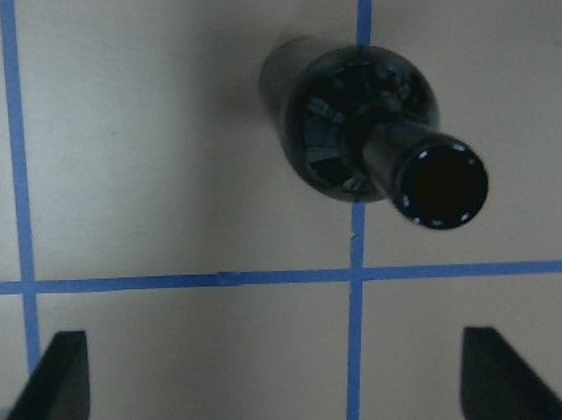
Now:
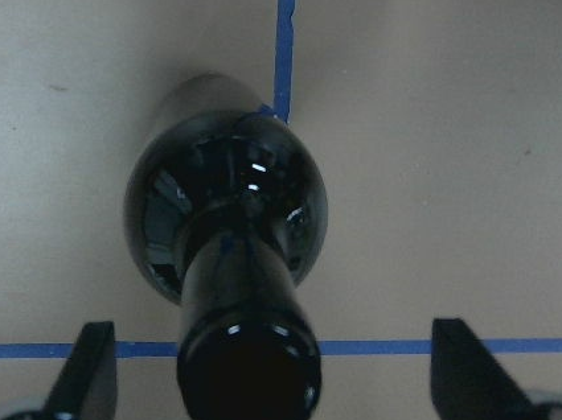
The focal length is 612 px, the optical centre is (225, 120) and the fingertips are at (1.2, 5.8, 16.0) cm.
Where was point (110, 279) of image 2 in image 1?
[224, 216]
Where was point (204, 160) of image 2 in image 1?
[343, 83]
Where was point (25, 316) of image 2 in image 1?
[151, 251]
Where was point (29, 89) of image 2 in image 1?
[151, 56]
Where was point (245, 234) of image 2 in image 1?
[397, 121]
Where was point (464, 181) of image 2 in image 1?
[521, 122]
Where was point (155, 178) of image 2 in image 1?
[306, 102]
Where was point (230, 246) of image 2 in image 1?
[391, 127]
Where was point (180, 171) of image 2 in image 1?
[327, 93]
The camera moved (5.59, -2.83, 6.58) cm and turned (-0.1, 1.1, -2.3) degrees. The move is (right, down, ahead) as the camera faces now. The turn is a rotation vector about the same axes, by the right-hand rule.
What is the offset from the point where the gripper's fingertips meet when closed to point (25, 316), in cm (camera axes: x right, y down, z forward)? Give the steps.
Same point in image 1: (151, 251)
Lens distortion: small
With the camera's turn undone = (151, 251) rotated by (0.1, -1.1, 2.3) degrees = (134, 247)
Parallax in x = 134 - 25 = 109 px
Pixels from centre = 134 - 225 = -91 px
Depth = (focal length · move right - pixels from centre · move ahead) / parallax = (612 · 5.59 - (-91) · 6.58) / 109 = (3421.08 - (-598.78)) / 109 = 4019.86 / 109 = 36.9 cm
Right of the camera = (x - centre x) · depth / focal length = (25 - 225) · 36.9 / 612 = -12.1 cm
Down from the camera = (y - centre y) · depth / focal length = (316 - 120) · 36.9 / 612 = 11.8 cm
Offset = (right, down, depth) - fingertips = (-12.1, 11.8, 36.9) - (1.2, 5.8, 16.0) = (-13.3, 6.0, 20.9) cm
Is that point where the fingertips would close? no
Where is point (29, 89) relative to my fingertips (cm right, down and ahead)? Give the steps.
Same point in image 1: (151, 56)
Lens distortion: small
With the camera's turn undone = (151, 56) rotated by (0.1, -1.1, 2.3) degrees = (142, 52)
Parallax in x = 142 - 29 = 113 px
Pixels from centre = 142 - 225 = -83 px
Depth = (focal length · move right - pixels from centre · move ahead) / parallax = (612 · 5.59 - (-83) · 6.58) / 113 = (3421.08 - (-546.14)) / 113 = 3967.22 / 113 = 35.1 cm
Right of the camera = (x - centre x) · depth / focal length = (29 - 225) · 35.1 / 612 = -11.2 cm
Down from the camera = (y - centre y) · depth / focal length = (89 - 120) · 35.1 / 612 = -1.8 cm
Offset = (right, down, depth) - fingertips = (-11.2, -1.8, 35.1) - (1.2, 5.8, 16.0) = (-12.4, -7.6, 19.1) cm
Is that point where the fingertips would close? no
